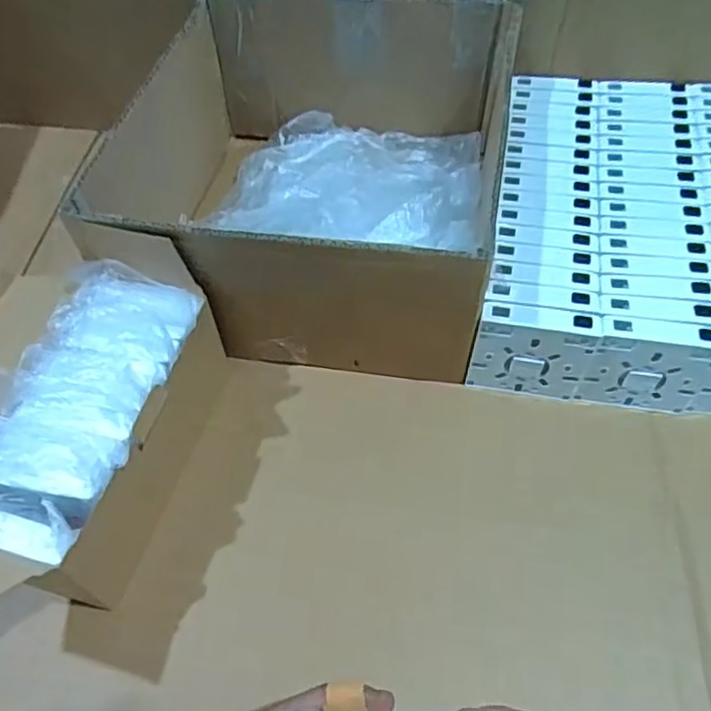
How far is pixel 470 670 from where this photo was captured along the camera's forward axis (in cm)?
41.7

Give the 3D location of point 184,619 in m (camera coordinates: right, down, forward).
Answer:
(-0.118, 0.182, 0.420)

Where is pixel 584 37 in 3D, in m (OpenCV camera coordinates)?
(0.216, -0.300, 0.611)

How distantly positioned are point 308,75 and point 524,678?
1.937 ft

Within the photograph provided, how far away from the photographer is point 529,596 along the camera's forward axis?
430mm

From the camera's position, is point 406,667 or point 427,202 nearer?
point 406,667

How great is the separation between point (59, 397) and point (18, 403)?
0.087 ft

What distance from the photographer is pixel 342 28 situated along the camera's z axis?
626 millimetres

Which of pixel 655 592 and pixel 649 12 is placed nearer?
pixel 655 592

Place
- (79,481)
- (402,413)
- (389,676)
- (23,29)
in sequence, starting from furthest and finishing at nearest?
1. (23,29)
2. (402,413)
3. (389,676)
4. (79,481)

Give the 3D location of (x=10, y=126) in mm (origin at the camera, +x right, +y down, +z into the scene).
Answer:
(-427, -283, 770)

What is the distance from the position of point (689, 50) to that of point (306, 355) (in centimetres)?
46.1

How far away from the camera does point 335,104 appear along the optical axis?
0.686 meters

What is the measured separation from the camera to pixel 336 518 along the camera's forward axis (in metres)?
0.460

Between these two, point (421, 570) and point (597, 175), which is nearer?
point (421, 570)

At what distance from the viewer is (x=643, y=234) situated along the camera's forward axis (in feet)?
1.682

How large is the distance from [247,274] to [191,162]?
0.235 meters

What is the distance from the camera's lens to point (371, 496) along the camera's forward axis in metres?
0.467

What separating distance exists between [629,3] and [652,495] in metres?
0.437

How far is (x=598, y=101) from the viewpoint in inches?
24.22

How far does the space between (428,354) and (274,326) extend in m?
0.127

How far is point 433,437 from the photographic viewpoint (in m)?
0.481

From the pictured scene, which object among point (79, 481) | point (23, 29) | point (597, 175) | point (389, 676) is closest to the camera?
point (79, 481)
